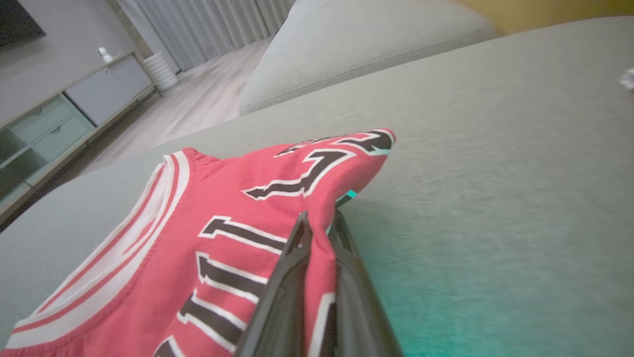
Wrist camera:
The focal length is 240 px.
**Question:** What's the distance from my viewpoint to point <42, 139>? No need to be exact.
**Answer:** 153 centimeters

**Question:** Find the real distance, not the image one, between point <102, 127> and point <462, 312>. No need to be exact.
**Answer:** 264 centimeters

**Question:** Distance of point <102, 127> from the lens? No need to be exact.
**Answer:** 192 centimeters

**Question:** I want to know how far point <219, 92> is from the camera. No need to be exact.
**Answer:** 198 centimeters

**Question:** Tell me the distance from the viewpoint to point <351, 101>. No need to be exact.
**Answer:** 26 centimeters

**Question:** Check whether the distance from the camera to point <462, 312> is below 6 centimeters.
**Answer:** no

